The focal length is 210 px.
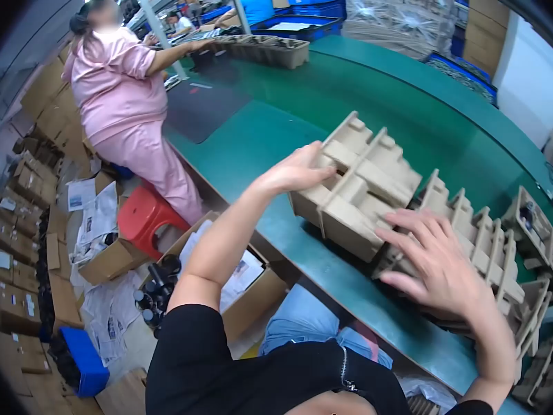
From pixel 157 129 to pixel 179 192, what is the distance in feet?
1.09

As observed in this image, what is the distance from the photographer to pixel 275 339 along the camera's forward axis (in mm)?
484

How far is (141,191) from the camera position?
1076mm

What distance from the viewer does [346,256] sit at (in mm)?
443

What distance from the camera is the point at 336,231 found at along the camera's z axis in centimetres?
38.5

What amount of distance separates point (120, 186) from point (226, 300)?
6.354 ft

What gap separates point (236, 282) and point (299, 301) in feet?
1.23

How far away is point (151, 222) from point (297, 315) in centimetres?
86.0

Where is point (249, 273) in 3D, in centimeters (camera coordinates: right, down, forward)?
(-11.5, 28.0, 86.2)

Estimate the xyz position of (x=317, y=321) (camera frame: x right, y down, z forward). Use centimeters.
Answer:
(11.1, 30.9, 50.9)

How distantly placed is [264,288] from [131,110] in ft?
2.90

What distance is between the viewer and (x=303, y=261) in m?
0.44

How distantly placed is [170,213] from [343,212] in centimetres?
97.7

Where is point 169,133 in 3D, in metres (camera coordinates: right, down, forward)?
(-0.471, -0.327, 0.811)

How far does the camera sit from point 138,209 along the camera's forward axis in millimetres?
996

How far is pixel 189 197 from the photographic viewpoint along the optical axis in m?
1.01

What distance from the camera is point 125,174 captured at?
1.89m

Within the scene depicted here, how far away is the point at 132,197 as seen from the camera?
1060mm
